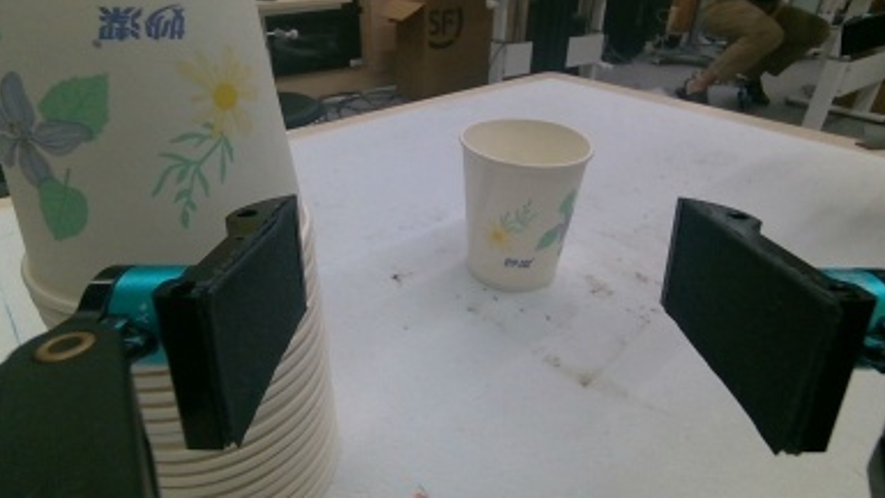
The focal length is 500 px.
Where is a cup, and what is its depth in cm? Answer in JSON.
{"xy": [512, 250], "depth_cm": 26.7}
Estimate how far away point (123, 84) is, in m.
0.09
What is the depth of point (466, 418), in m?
0.21
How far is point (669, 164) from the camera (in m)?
0.46
